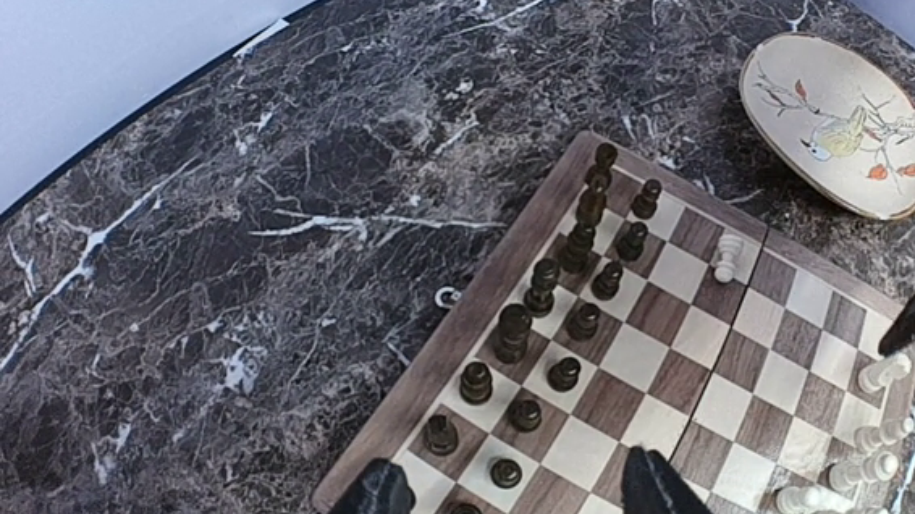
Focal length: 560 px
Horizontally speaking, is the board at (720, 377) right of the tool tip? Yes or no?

yes

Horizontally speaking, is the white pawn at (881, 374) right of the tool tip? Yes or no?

yes

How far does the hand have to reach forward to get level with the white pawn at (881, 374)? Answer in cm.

13.2 centimeters

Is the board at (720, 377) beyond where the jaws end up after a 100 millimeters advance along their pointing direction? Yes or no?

yes

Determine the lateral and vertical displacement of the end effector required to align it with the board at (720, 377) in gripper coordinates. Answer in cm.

11.8 centimeters to the right, then 12.5 centimeters down

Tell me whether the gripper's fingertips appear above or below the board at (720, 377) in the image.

below

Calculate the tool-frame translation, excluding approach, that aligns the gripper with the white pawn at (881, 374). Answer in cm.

21.8 centimeters to the right, then 11.9 centimeters down

